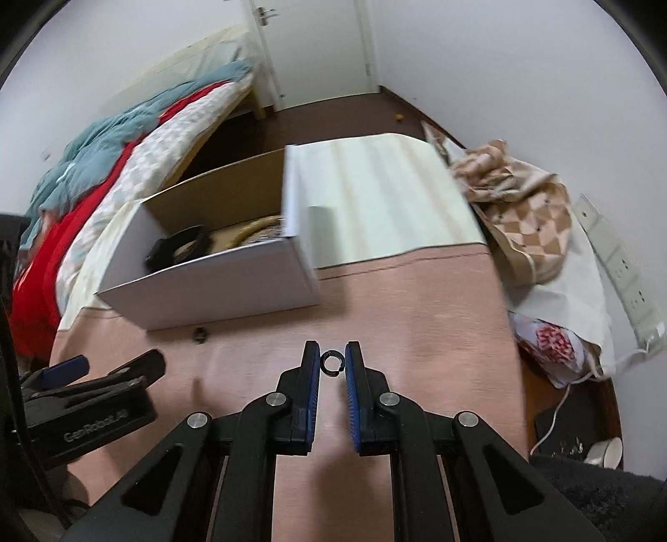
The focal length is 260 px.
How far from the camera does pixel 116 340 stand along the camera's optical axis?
0.648 feet

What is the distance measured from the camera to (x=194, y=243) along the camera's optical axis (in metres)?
0.23

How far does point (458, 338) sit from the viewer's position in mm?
153

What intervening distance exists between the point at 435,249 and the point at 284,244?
0.416 feet

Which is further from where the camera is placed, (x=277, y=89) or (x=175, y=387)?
(x=277, y=89)

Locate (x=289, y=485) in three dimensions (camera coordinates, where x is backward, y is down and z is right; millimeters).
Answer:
(-117, 120, -25)

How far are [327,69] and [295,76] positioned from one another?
0.27 metres

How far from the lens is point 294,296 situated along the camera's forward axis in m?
0.17

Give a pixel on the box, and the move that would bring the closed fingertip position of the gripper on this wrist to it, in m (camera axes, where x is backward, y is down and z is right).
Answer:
(217, 287), offset (-0.025, -0.033, -0.075)

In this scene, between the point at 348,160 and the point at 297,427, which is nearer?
the point at 297,427

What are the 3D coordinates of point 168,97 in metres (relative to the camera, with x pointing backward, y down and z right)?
(-1.191, -1.328, -1.170)

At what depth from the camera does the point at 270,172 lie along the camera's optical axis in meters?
0.21

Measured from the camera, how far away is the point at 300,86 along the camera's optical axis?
1695 mm

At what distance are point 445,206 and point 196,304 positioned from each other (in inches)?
9.07

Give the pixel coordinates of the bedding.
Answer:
[83, 175]

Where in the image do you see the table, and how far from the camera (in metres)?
(417, 324), 0.164 metres

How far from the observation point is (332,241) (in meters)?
0.22

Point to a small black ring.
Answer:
(332, 361)

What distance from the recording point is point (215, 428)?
0.06 m

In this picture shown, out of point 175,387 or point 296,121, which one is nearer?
point 175,387

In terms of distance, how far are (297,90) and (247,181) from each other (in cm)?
216.4
